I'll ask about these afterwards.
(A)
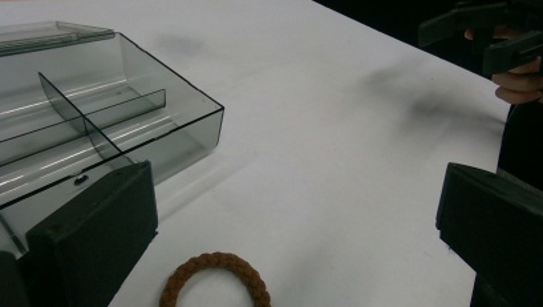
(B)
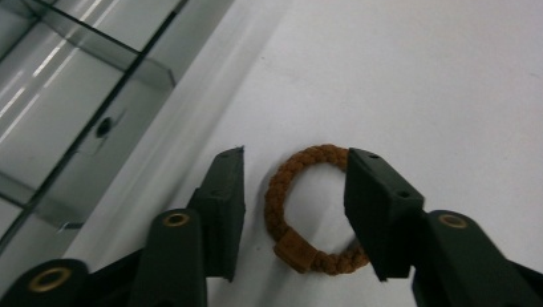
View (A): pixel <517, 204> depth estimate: 6.2 centimeters.
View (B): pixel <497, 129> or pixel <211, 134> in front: Pixel <211, 134>.
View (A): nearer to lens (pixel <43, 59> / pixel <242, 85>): Pixel <43, 59>.
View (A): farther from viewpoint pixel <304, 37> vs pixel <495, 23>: Pixel <304, 37>.
